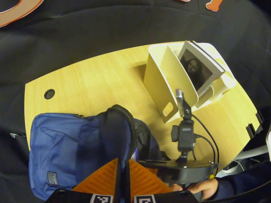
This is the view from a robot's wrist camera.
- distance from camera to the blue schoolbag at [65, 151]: 0.270 m
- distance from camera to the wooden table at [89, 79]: 0.537 m
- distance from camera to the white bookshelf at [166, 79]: 0.372 m
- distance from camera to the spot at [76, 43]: 0.442 m
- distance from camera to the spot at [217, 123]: 0.502 m
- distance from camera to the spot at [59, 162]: 0.246 m
